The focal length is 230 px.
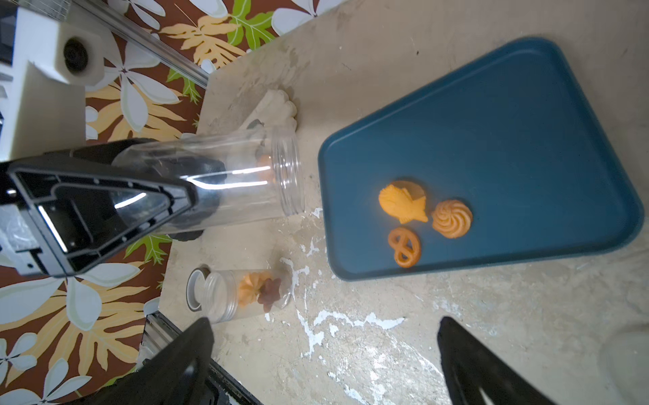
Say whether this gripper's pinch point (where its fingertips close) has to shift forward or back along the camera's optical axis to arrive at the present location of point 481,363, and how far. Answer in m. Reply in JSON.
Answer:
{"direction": "back", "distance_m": 0.026}

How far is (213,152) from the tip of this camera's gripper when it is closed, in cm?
12.0

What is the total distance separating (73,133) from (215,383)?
492 millimetres

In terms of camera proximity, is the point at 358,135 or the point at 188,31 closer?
the point at 358,135

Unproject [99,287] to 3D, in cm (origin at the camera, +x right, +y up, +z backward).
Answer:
(-58.6, -21.1, -59.4)

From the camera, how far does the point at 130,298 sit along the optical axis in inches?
25.58

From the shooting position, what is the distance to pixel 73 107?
0.15 m

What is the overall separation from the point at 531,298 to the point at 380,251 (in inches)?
6.10

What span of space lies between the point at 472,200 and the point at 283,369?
14.34 inches

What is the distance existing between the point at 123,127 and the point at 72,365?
0.57m

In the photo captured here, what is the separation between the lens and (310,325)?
0.35 metres

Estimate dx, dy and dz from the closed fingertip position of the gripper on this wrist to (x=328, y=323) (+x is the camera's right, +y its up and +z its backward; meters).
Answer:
(0.007, -0.119, -0.244)

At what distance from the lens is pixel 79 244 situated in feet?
0.45

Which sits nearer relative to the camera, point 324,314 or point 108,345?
point 324,314

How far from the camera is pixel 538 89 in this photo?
0.790 feet

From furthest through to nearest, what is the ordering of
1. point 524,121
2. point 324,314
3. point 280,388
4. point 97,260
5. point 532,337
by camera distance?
point 280,388 → point 324,314 → point 524,121 → point 532,337 → point 97,260

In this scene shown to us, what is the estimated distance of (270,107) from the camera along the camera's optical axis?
1.611ft

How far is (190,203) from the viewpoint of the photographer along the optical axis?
0.472ft

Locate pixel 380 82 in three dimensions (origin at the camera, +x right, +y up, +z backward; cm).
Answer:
(9.2, 17.6, -36.2)

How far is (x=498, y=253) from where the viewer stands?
0.778 feet

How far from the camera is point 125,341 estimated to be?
0.64m

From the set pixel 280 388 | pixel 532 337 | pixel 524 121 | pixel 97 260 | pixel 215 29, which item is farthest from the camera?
pixel 215 29

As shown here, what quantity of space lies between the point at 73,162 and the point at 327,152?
0.31 meters

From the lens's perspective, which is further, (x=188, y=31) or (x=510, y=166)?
(x=188, y=31)

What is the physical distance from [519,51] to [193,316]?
28.95 inches

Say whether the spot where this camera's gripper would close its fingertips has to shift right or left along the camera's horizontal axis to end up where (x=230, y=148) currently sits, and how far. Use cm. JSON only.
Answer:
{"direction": "left", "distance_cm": 6.1}

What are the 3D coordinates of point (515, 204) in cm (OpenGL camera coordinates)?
(20.0, -0.3, -23.5)
